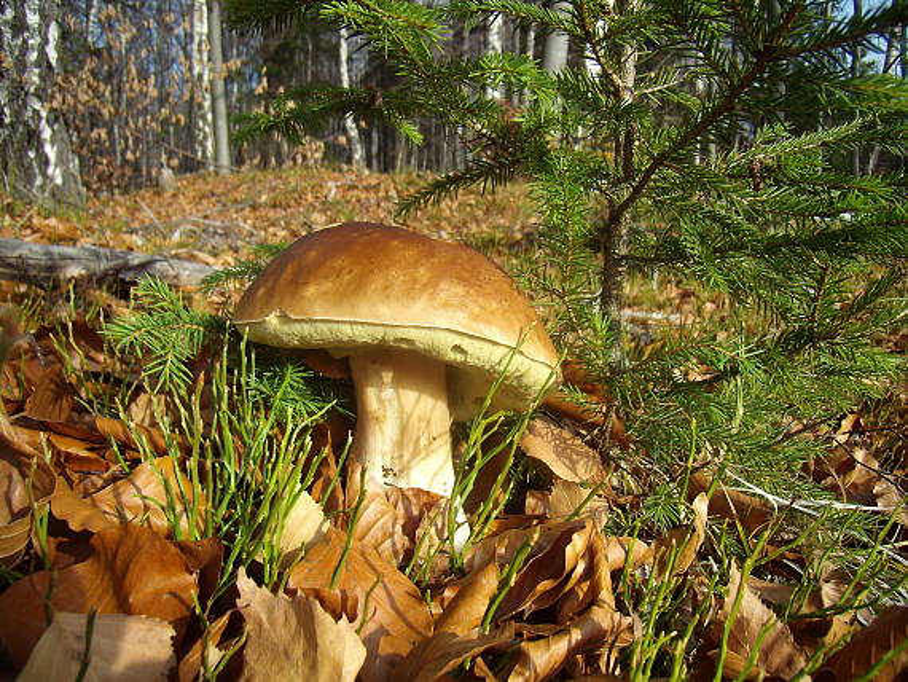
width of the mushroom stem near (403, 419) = 4.2 cm
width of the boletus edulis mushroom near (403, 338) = 11.4 cm
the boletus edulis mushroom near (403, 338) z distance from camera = 23.5 cm
